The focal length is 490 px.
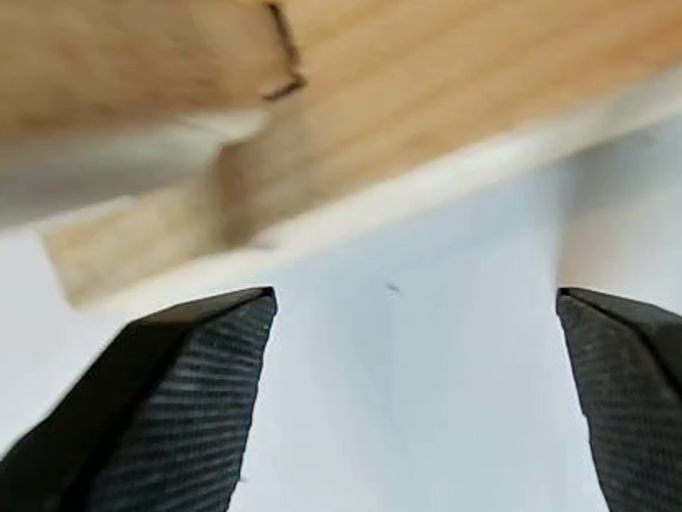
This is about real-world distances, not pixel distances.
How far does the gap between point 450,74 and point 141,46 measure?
4.6 cm

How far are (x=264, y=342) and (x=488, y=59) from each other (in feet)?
0.219

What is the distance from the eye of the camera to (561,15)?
2.84 inches

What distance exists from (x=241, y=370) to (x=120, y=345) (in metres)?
0.022

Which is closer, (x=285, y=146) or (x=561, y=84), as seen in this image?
(x=561, y=84)

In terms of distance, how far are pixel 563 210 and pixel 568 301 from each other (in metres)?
0.021

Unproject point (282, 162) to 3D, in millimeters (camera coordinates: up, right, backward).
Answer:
(18, -11, -96)

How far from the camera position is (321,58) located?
0.090 m

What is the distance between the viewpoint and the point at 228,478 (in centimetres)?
8.3

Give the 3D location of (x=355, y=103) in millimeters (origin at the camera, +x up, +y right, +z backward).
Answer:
(27, 3, -90)

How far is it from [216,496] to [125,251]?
0.060 m

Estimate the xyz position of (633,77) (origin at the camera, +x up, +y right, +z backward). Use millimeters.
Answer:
(26, 43, -68)

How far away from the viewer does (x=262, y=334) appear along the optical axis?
99mm

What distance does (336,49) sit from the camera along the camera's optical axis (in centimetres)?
8.9

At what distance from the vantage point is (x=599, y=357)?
7.5 centimetres

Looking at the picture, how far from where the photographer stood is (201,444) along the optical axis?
74 millimetres

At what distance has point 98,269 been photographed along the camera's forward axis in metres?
0.121

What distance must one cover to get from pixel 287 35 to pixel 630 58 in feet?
0.188

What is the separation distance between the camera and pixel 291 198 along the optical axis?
9.8cm
